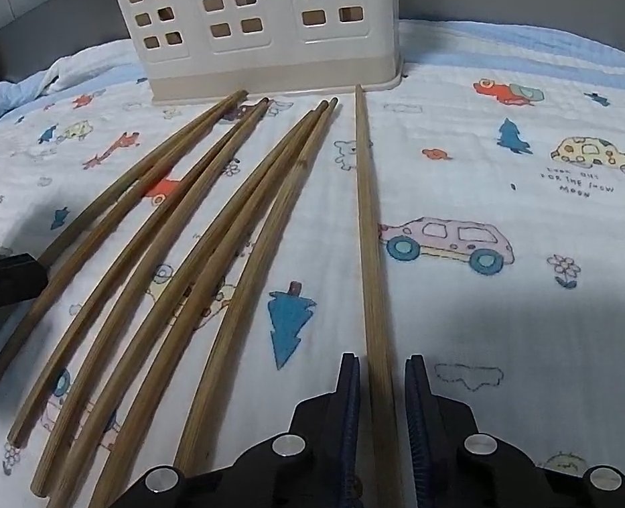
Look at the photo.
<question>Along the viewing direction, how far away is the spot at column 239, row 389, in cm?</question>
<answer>Roughly 13.2 cm from the viewpoint.</answer>
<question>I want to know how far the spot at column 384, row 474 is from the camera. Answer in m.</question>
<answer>Somewhere near 0.105 m.</answer>
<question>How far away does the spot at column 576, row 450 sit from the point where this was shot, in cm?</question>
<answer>Somewhere near 9.5 cm.</answer>
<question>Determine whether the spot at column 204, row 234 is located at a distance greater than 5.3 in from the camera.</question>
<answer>Yes.</answer>
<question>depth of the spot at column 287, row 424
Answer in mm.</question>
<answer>Estimated at 121 mm.</answer>
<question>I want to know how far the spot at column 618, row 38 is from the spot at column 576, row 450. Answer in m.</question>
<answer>0.354 m or so.</answer>
